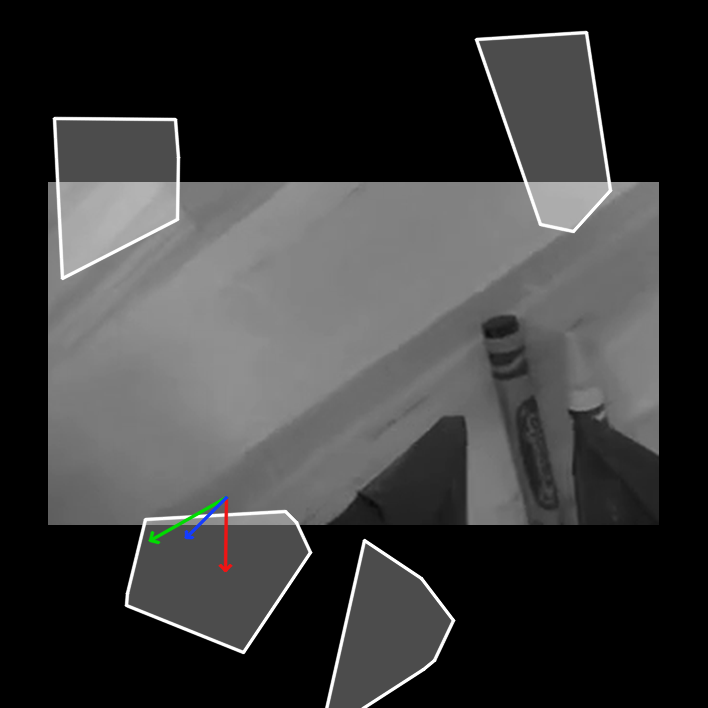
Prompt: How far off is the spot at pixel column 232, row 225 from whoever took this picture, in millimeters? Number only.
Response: 143

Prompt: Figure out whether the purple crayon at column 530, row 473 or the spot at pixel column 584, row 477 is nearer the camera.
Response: spot at pixel column 584, row 477

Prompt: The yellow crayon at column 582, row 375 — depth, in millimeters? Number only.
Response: 133

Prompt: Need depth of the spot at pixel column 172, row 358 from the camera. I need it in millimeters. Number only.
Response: 157

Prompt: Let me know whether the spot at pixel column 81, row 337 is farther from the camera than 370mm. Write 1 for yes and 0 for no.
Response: 0

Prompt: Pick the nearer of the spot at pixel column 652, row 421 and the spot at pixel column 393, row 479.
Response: spot at pixel column 393, row 479

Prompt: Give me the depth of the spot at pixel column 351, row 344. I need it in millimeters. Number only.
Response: 147

